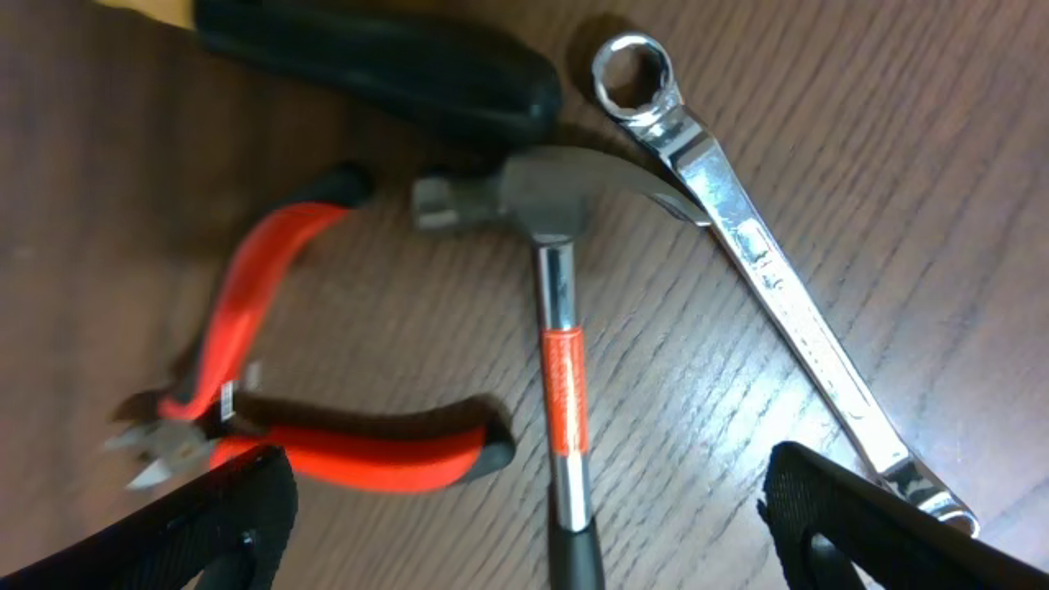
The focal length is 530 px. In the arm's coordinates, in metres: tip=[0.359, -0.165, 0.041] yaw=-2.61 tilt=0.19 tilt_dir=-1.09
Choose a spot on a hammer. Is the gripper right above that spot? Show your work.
Hammer: pixel (530, 197)
Where the gripper would land: (518, 375)
Gap right in the picture ≈ 0.002 m
Gap up in the picture ≈ 0.050 m
Picture right, in the arm's axes = (cos(yaw), sin(yaw)) = (cos(-2.61), sin(-2.61)) = (-0.862, -0.507)
Picture up, in the arm's axes = (-sin(yaw), cos(yaw)) = (0.507, -0.862)
Move = gap right · picture right + gap up · picture up = 0.002 · (-0.862, -0.507) + 0.050 · (0.507, -0.862) = (0.024, -0.044) m
Target = tip + move = (0.359, -0.165) + (0.024, -0.044) = (0.383, -0.209) m
Distance to move = √(0.024² + (-0.044)²) = 0.050 m
Lined up (within 0.02 m)? 0.050 ≥ 0.02, so no
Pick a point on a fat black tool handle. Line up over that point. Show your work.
Fat black tool handle: pixel (443, 71)
Where the gripper would land: (518, 375)
Gap right in the picture ≈ -0.015 m
Gap up in the picture ≈ 0.075 m
Picture right, in the arm's axes = (cos(yaw), sin(yaw)) = (cos(-2.61), sin(-2.61)) = (-0.862, -0.507)
Picture up, in the arm's axes = (-sin(yaw), cos(yaw)) = (0.507, -0.862)
Move = gap right · picture right + gap up · picture up = -0.015 · (-0.862, -0.507) + 0.075 · (0.507, -0.862) = (0.051, -0.057) m
Target = tip + move = (0.359, -0.165) + (0.051, -0.057) = (0.410, -0.222) m
Distance to move = √(0.051² + (-0.057)²) = 0.076 m
Lined up to begin with (within 0.02 m)? 0.076 ≥ 0.02, so no
